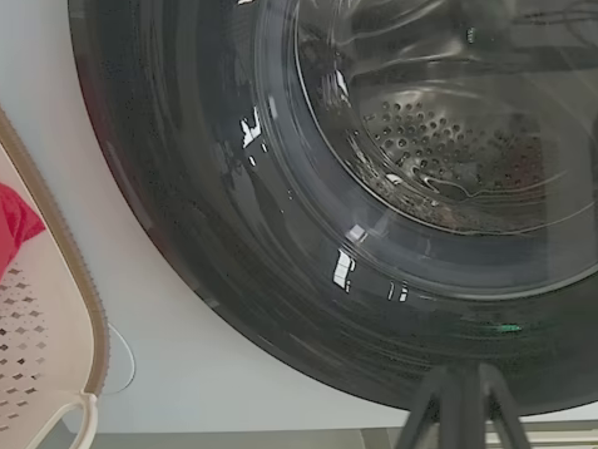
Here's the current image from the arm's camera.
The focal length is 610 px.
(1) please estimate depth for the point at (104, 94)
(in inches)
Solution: 16.8 in
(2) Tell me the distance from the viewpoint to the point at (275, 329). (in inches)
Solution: 19.0 in
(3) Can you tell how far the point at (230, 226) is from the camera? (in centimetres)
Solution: 47.0 cm
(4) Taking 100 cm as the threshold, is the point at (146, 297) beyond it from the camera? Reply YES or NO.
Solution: NO
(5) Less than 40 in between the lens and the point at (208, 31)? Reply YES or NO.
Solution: YES
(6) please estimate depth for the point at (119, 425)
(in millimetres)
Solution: 624 mm
